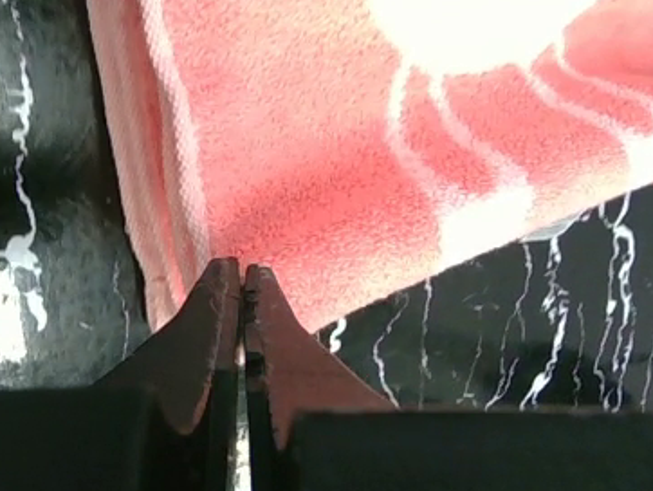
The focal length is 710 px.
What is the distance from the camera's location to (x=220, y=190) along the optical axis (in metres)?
0.16

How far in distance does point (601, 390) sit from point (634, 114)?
0.592 feet

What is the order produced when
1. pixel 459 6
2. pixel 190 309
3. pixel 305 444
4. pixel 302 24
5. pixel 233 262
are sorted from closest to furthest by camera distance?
pixel 305 444 < pixel 190 309 < pixel 233 262 < pixel 302 24 < pixel 459 6

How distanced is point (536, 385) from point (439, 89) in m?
0.18

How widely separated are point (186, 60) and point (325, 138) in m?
0.05

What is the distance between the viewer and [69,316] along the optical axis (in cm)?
18.2

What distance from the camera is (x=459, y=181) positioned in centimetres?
19.7

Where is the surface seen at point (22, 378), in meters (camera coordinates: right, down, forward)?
(-0.080, 0.035, 0.179)

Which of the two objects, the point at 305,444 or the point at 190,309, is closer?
the point at 305,444

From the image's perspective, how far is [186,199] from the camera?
0.16 meters

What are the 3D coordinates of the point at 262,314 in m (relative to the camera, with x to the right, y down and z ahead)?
(-0.010, 0.011, 0.112)

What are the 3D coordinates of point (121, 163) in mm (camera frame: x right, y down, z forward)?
(-52, -21, 175)

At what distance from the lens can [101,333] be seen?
0.622ft

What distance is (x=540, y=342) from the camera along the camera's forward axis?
32.7cm

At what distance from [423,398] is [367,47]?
15.3 centimetres

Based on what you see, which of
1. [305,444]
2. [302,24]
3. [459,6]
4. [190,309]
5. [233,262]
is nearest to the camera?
[305,444]

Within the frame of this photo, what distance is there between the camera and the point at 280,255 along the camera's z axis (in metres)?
0.17

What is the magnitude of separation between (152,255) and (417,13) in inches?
3.85

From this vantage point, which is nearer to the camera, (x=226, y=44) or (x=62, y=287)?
(x=226, y=44)

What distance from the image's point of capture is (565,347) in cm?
34.2

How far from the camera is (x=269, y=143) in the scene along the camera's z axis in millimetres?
171

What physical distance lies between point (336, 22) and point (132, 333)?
0.10 meters

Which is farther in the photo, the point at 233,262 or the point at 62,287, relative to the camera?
the point at 62,287
